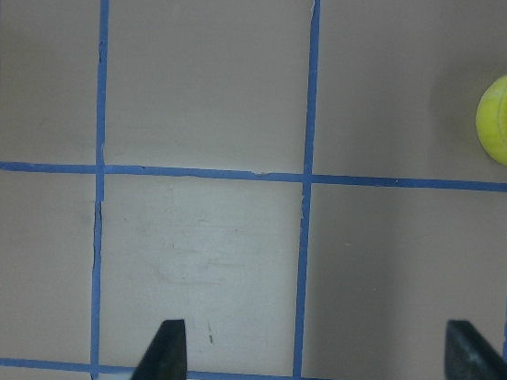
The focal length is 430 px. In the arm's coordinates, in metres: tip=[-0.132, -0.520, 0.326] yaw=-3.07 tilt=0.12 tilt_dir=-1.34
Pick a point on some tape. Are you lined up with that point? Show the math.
Tape: pixel (493, 120)
Spot straight below the gripper: (298, 227)
Error right in the image ≈ 0.204 m
Error up in the image ≈ 0.113 m
Image right, in the arm's axes = (cos(yaw), sin(yaw)) = (cos(-3.07), sin(-3.07)) = (-0.997, -0.072)
Image up, in the arm's axes = (-sin(yaw), cos(yaw)) = (0.072, -0.997)
Move = error right × image right + error up × image up = 0.204 × (-0.997, -0.072) + 0.113 × (0.072, -0.997) = (-0.195, -0.127) m
Goal = tip + move = (-0.132, -0.520) + (-0.195, -0.127) = (-0.327, -0.647) m
Distance to move = √((-0.195)² + (-0.127)²) = 0.233 m
Lined up (within 0.02 m)? 0.233 ≥ 0.02, so no
